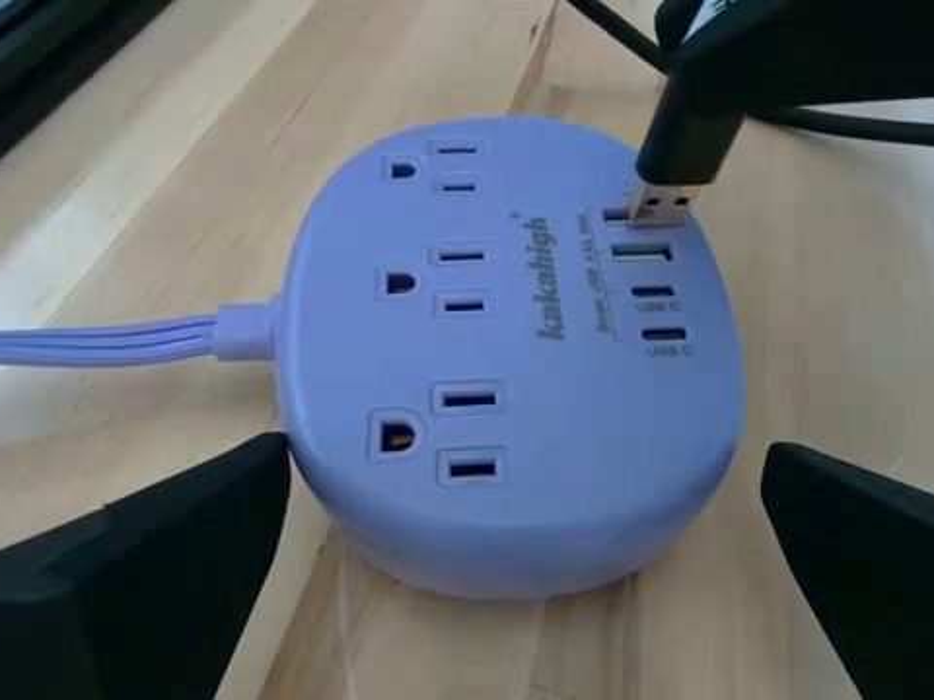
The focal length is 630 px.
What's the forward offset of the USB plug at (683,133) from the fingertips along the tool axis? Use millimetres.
roughly 15 mm
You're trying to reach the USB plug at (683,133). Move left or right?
right
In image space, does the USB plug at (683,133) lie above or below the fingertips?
above
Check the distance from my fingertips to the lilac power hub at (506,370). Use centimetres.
roughly 2 cm
